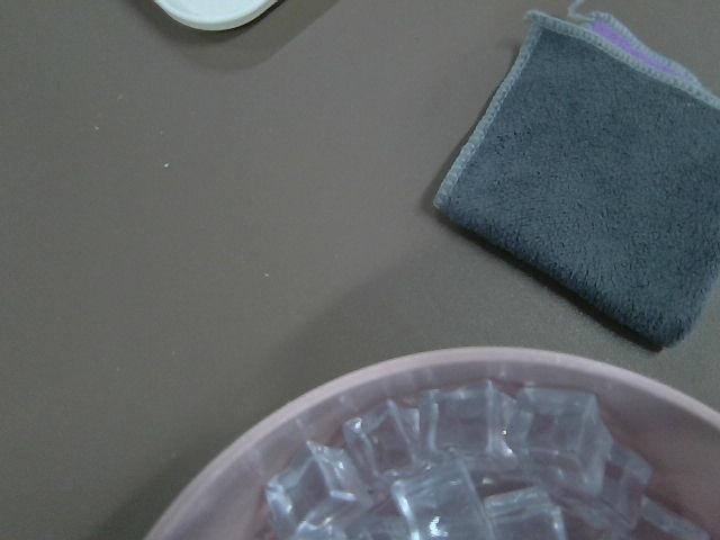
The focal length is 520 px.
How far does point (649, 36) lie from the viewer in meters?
0.268

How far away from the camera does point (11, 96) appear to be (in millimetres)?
264

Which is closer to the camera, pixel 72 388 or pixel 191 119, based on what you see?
pixel 72 388

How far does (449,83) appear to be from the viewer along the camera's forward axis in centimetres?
26.3

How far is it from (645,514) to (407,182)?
0.530ft

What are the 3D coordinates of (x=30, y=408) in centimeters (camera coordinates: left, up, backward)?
(14.3, -6.1, -22.5)

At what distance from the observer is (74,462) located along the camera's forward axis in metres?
0.219

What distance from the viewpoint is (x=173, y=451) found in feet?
0.722

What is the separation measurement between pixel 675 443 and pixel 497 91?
17.6 cm

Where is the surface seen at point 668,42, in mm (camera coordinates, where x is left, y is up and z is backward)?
(-158, 117, -267)

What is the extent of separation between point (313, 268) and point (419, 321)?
0.177 feet

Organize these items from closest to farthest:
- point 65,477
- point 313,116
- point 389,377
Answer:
point 389,377 < point 65,477 < point 313,116

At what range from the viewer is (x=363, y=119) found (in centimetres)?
25.8

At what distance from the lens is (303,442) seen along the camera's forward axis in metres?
0.156

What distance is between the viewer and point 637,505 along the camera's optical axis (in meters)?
0.157

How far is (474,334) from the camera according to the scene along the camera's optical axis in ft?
0.758

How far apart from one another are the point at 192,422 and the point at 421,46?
213 millimetres

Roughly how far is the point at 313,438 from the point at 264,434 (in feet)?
0.114

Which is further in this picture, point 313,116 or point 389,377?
point 313,116

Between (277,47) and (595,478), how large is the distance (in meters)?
0.239

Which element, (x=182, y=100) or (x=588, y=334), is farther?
(x=182, y=100)

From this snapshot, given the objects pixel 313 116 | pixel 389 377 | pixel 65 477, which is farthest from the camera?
pixel 313 116

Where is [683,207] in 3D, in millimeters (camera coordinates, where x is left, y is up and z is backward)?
(-144, 27, -231)
